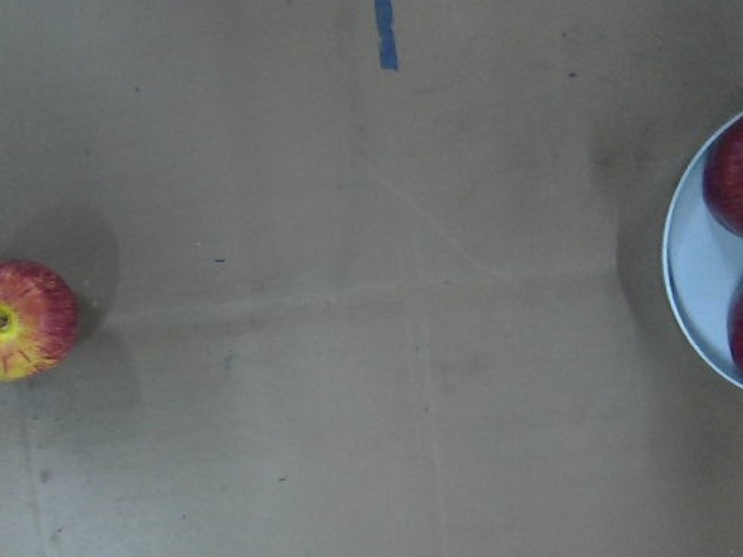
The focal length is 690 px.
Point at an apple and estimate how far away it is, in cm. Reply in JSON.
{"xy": [11, 324], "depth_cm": 37.2}
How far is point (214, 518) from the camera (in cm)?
43.9
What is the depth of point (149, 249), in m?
0.425
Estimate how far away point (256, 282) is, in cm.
42.7
